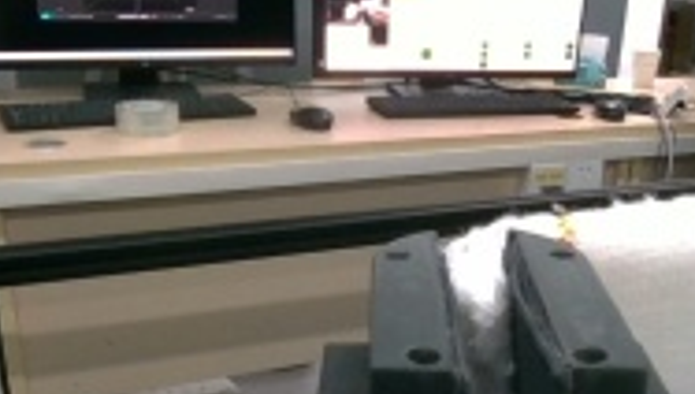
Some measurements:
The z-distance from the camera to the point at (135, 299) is 1.32 m.
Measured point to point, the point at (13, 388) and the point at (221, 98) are 0.63 m apart.
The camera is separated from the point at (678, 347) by 0.12 m.
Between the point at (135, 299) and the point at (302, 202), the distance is 0.31 m.
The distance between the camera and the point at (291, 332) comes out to 1.45 m.
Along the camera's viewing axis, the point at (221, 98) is 1.55 m out.
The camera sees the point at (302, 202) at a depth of 1.34 m.
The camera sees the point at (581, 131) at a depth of 1.54 m.
